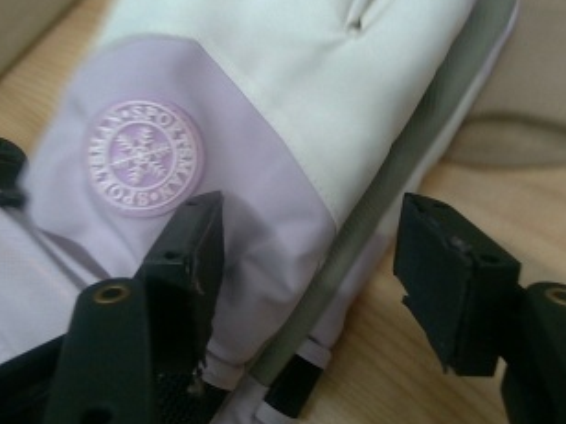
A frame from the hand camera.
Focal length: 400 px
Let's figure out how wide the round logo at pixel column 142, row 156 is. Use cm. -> About 3.2 centimeters across.
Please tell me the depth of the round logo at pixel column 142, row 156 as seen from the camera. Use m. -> It's roughly 0.110 meters from the lens.
